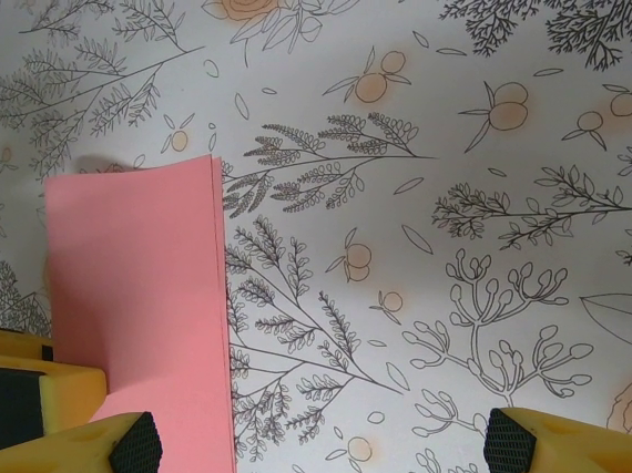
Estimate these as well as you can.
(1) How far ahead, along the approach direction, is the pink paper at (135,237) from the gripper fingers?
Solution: 119 millimeters
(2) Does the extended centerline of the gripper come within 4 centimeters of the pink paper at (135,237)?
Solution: no
